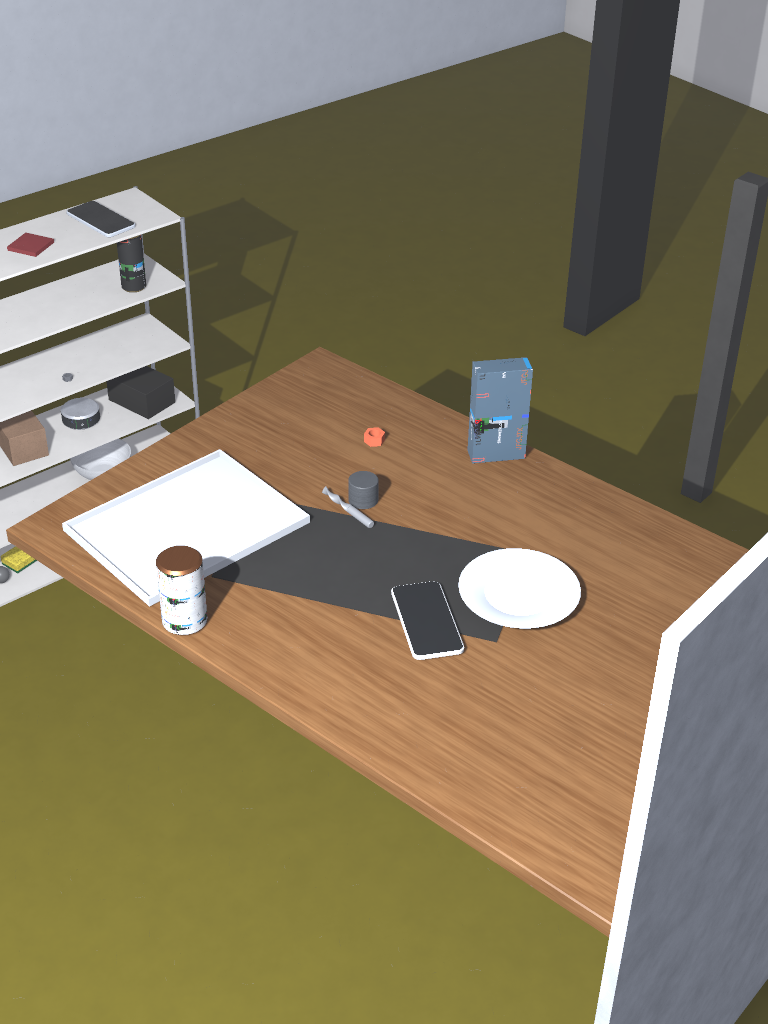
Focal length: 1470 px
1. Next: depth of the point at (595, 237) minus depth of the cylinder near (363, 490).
~1.69 m.
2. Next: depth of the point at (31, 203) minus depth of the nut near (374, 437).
~2.36 m.
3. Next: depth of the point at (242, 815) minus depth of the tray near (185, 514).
~0.47 m.
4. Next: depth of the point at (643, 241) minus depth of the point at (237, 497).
~1.88 m.
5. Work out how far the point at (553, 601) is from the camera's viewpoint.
~2.20 m.
